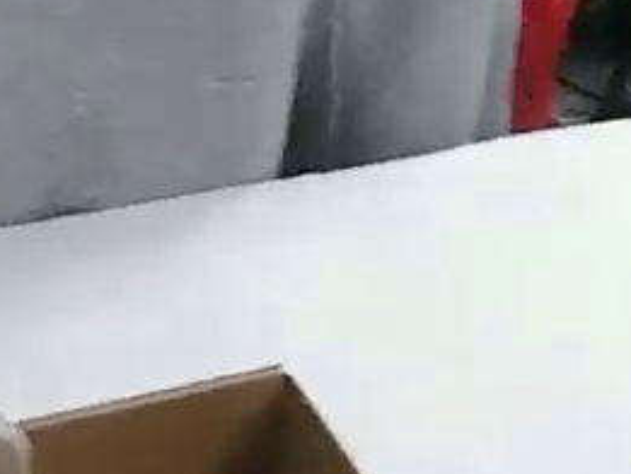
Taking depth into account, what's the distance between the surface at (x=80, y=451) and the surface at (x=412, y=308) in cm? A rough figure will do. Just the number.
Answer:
20
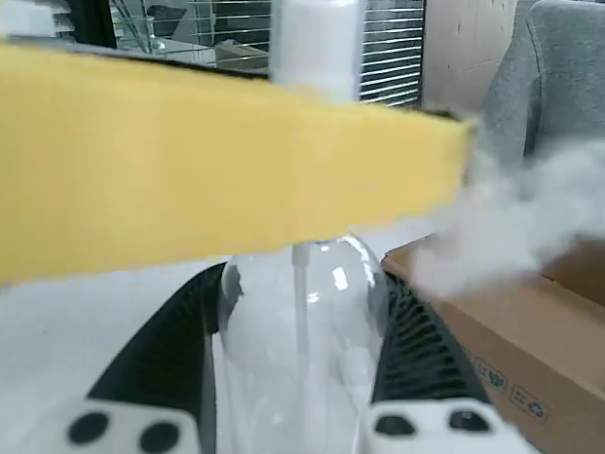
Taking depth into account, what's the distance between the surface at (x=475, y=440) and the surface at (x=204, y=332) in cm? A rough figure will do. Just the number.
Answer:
6
